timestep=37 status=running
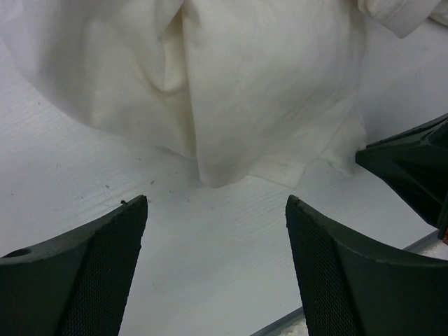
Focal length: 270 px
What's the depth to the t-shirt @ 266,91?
16.0 centimeters
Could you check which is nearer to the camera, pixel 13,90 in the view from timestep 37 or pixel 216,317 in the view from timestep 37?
Pixel 13,90 in the view from timestep 37
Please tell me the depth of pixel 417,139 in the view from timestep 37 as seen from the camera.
16.7 centimeters
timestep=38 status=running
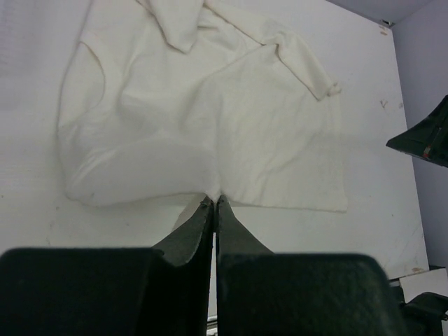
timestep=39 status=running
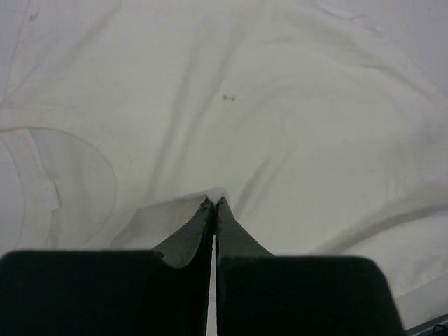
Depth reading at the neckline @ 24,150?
28.8 centimeters
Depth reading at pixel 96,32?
30.4 centimeters
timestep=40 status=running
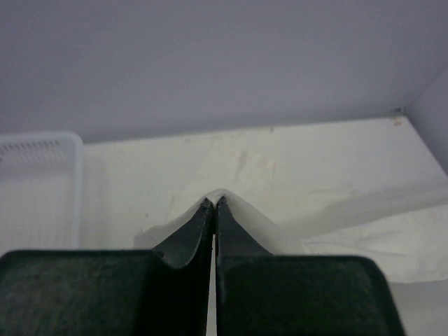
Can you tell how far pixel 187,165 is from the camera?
66.0 centimeters
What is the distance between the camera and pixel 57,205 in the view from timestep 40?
56.9 centimeters
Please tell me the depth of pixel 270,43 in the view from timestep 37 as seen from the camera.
14.8 centimeters
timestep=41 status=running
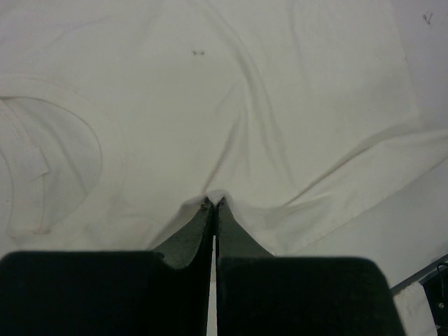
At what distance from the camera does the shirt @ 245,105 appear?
38.5 centimeters
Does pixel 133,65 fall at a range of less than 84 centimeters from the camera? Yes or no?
Yes
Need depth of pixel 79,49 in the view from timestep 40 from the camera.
45.2 centimeters
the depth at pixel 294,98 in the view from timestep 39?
37.0 centimeters
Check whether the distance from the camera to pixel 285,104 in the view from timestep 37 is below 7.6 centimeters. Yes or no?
No
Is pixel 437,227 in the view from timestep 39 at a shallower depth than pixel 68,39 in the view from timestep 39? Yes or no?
No
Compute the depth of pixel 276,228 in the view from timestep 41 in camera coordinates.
38.1 centimeters
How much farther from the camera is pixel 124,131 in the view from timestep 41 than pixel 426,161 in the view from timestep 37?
15.6 centimeters
